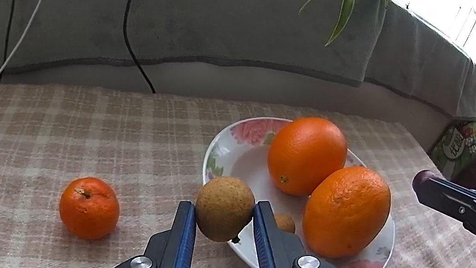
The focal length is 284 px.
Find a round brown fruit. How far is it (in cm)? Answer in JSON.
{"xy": [225, 208], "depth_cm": 11.3}
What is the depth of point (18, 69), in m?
0.27
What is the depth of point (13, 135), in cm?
20.3
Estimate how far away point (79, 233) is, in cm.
15.4
